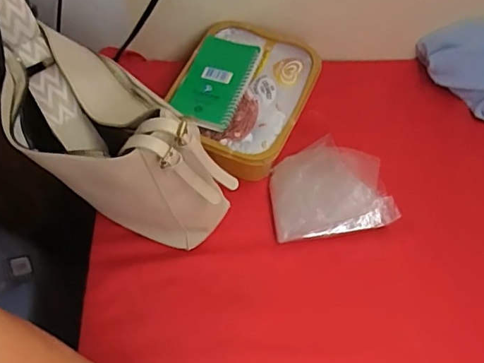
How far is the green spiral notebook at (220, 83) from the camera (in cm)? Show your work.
Edge pixels: (242, 42), (200, 127)
Actual size ≈ 12.4 cm
Size in pixels = √((242 − 200)² + (127 − 42)²) = 95 px
Focal length ≈ 500 px
Depth = focal length × actual size / size in pixels = 500 × 12.4 / 95 = 65.3 cm
